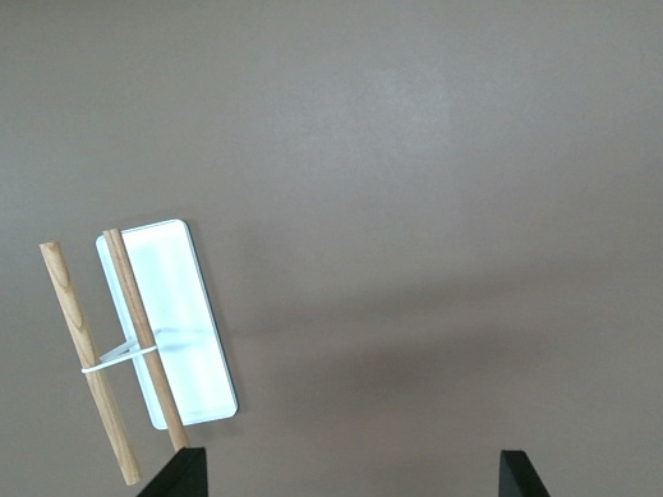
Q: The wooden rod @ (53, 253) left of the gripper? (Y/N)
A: Y.
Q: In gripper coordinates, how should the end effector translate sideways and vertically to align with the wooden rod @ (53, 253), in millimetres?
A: 284 mm to the left and 55 mm up.
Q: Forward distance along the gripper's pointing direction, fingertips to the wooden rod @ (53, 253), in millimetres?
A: 272 mm.
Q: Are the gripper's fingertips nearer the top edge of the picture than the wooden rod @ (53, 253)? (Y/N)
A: N.
